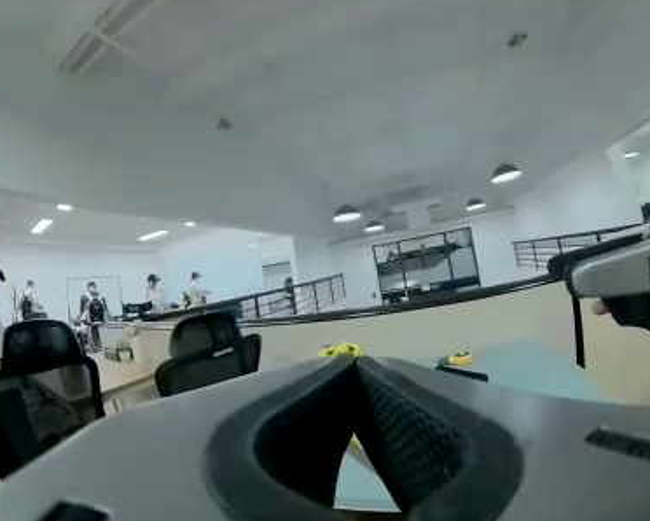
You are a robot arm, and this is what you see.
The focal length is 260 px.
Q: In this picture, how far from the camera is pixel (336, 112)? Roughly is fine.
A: 136 inches
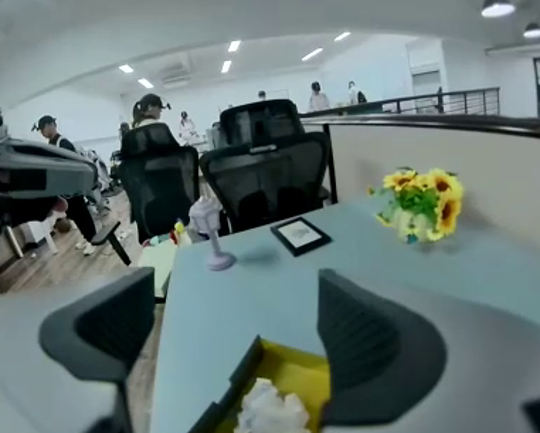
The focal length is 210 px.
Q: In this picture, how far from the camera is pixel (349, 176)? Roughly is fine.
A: 42 inches
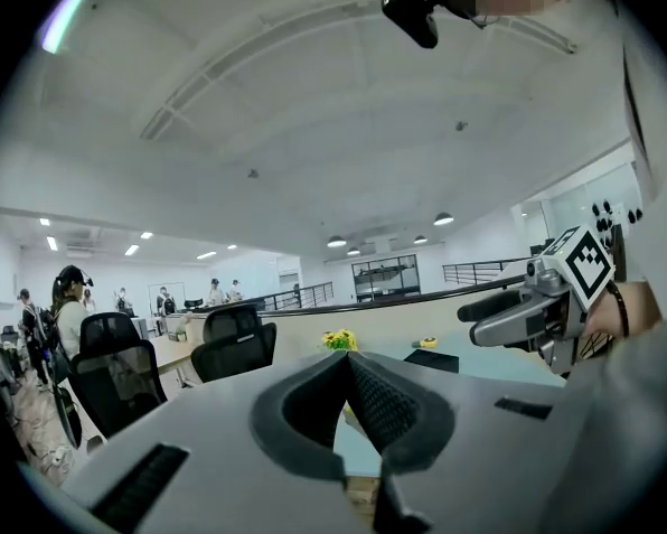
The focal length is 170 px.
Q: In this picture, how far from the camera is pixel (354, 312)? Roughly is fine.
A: 43 inches
